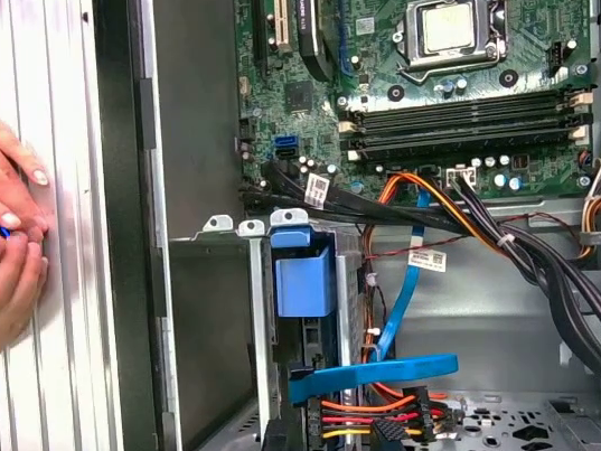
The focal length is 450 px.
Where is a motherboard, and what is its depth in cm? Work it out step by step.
Pixel: (364, 88)
Edge pixels: (240, 97), (591, 97)
Apparent span = 591 - 240 = 351 px
Physical span ≈ 24.3 cm
Depth = focal length · physical span / apparent span = 450 · 24.3 / 351 = 31.2 cm
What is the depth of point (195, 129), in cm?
27.4
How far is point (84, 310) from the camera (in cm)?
42.2
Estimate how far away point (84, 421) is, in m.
0.428
